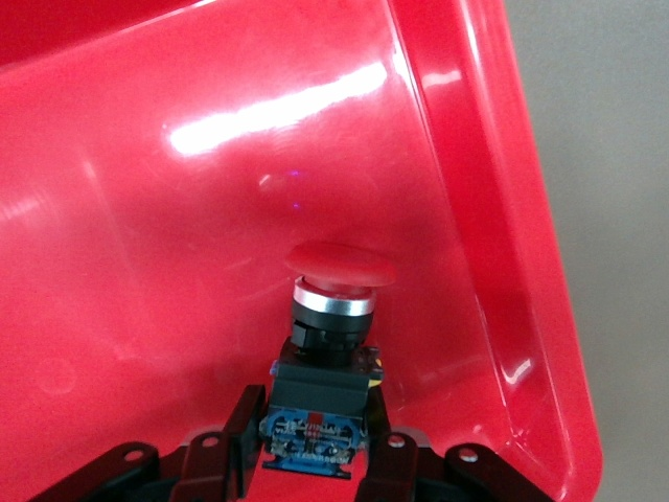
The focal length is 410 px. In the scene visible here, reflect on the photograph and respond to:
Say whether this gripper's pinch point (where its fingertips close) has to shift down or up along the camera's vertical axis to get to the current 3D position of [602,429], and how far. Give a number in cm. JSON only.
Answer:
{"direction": "down", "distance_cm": 2.0}

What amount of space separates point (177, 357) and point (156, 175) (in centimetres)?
7.2

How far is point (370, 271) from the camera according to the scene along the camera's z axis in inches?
5.43

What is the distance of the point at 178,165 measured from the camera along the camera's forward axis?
14.7 cm

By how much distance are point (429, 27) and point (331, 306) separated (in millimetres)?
98

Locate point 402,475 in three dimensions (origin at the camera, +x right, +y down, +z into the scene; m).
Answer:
(0.016, 0.053, 0.097)

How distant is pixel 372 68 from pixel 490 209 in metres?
0.07

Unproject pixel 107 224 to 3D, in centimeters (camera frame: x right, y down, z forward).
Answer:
(-8.6, -1.2, 15.0)

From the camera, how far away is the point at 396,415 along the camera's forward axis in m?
0.18

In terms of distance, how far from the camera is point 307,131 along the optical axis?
14.8cm

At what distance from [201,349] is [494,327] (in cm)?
12.1

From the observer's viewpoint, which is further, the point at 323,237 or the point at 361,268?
the point at 323,237

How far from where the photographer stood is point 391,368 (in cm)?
17.3

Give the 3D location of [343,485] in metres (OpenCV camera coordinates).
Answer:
(0.003, 0.104, 0.183)

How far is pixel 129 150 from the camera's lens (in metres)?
0.14

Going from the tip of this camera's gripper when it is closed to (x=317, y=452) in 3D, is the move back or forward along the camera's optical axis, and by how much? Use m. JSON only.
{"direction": "back", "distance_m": 0.030}

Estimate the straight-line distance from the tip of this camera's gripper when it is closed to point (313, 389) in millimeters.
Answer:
36

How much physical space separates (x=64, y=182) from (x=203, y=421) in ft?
0.36

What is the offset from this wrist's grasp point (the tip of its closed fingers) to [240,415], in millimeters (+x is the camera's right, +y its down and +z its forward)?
(-22, -9, -30)

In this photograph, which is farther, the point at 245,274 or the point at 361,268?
the point at 245,274

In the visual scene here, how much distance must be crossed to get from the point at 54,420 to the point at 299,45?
0.18m

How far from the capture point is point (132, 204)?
14.9 centimetres

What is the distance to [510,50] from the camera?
12.1 centimetres

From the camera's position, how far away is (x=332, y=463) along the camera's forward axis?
13.5 centimetres
